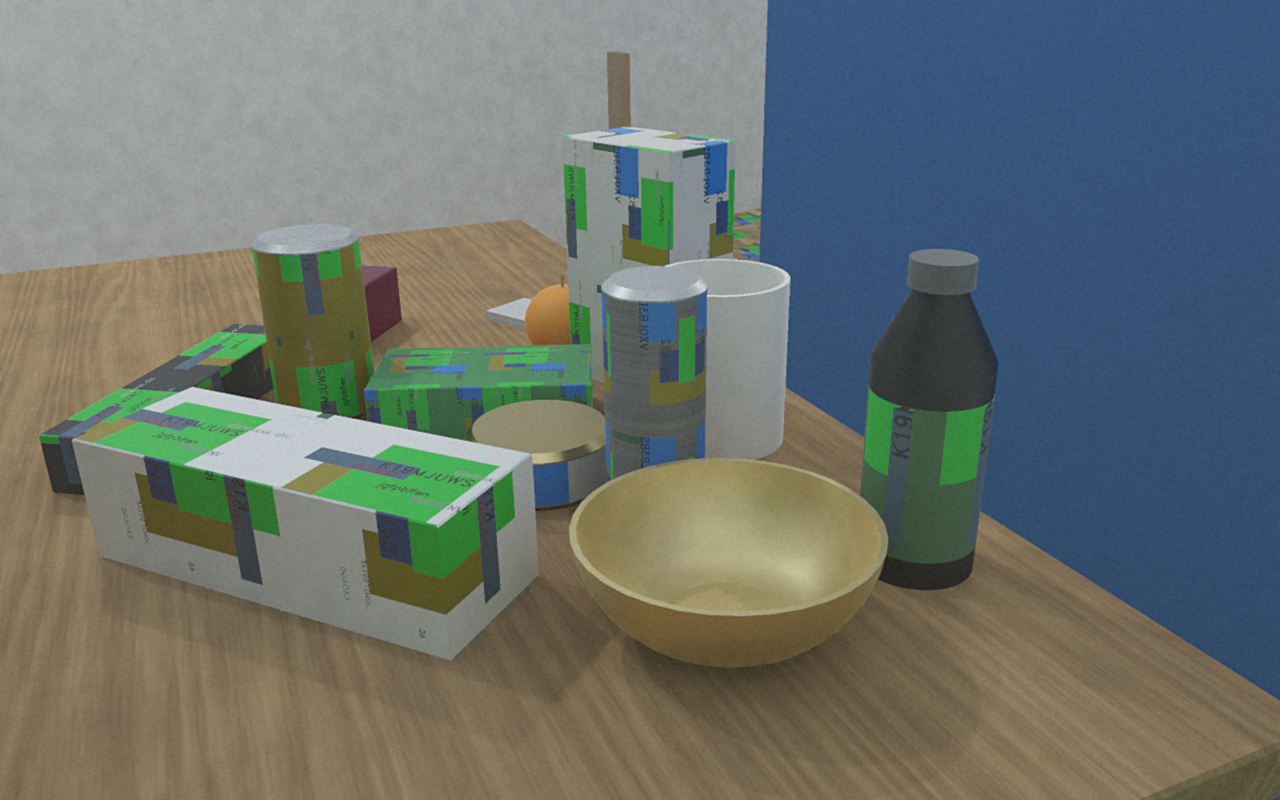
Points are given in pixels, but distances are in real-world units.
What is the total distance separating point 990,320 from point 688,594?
2.153ft

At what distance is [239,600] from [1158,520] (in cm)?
74.2

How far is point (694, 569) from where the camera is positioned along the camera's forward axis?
1.673 feet

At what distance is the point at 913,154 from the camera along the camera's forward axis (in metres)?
1.103

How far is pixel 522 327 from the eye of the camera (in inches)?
34.40

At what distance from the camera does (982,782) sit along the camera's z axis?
383mm

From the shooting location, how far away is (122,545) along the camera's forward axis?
0.527 m

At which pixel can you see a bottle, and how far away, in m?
[930, 424], 0.469 m

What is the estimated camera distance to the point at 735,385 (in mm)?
613

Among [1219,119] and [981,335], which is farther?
[1219,119]

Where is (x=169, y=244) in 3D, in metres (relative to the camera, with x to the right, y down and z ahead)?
(-1.529, -0.505, 3.400)

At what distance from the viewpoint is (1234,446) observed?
81.1 cm

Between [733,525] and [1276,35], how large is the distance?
21.54 inches

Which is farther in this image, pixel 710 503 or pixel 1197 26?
pixel 1197 26

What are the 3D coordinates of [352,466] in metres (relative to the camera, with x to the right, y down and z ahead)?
(-0.132, 0.031, 0.481)

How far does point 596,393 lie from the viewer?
2.428 ft

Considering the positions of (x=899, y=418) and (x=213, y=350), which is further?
(x=213, y=350)

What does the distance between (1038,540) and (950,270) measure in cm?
65.6
